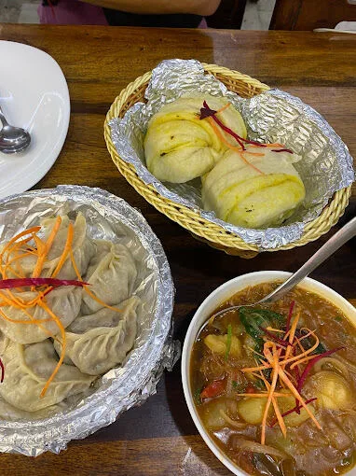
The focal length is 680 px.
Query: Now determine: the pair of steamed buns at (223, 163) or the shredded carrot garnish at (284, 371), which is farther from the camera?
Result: The pair of steamed buns.
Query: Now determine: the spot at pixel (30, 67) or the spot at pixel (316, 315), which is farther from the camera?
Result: The spot at pixel (30, 67).
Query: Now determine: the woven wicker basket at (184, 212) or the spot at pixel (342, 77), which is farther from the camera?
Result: The spot at pixel (342, 77).
